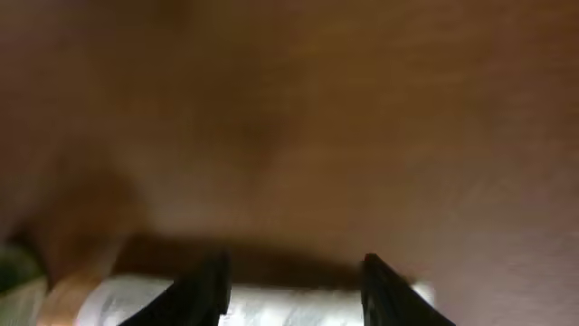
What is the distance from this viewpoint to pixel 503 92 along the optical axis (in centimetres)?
15.4

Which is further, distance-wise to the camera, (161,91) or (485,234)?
(161,91)

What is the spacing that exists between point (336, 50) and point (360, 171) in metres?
0.073

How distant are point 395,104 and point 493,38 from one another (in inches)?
2.37

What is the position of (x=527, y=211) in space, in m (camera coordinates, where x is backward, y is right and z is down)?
(-0.151, 0.125, 0.026)

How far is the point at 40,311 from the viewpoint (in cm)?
19.4

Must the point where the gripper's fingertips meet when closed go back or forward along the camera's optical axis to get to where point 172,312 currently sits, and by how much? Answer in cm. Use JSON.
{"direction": "back", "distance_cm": 3.5}

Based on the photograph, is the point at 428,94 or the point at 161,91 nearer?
the point at 428,94

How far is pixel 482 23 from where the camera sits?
0.157 metres

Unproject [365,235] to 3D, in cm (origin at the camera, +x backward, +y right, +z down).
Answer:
(-16.9, 4.6, 4.2)

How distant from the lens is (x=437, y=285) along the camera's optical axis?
6.31 inches

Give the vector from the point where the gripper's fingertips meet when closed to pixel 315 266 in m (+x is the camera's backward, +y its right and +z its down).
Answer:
(-0.080, 0.017, 0.027)

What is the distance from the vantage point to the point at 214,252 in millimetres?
189

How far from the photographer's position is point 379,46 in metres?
0.168

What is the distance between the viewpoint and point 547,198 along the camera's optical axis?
0.149 metres

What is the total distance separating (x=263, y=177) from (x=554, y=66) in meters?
0.166

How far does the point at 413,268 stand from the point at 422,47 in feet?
0.405

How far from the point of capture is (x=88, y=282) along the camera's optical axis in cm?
20.3

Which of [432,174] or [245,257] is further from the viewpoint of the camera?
[245,257]

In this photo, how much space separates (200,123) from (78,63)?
110 mm

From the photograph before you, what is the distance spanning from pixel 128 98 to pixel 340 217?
16.5 cm

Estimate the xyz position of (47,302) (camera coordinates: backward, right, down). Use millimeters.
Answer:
(-197, -162, 95)

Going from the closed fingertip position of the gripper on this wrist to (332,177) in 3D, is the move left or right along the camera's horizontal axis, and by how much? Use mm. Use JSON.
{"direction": "right", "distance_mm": 27}

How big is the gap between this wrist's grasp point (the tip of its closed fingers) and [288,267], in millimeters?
89

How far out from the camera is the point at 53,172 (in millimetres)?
218
